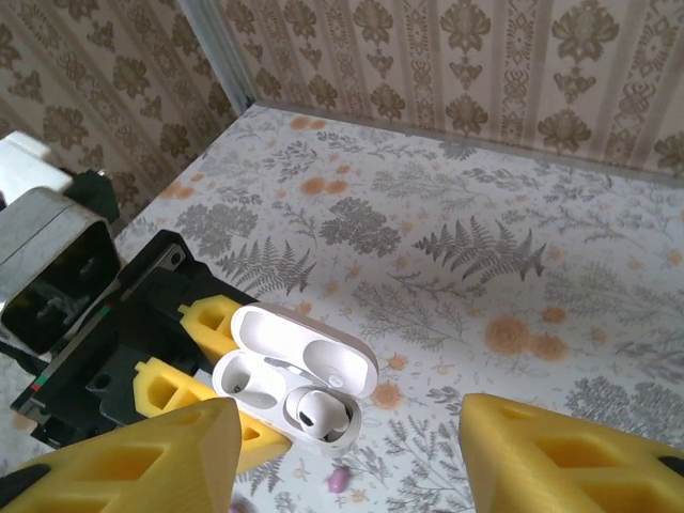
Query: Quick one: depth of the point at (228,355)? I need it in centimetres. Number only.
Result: 16.4
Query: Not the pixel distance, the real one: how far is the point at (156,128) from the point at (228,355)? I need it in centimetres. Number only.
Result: 74.9
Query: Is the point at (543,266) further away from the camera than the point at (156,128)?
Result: No
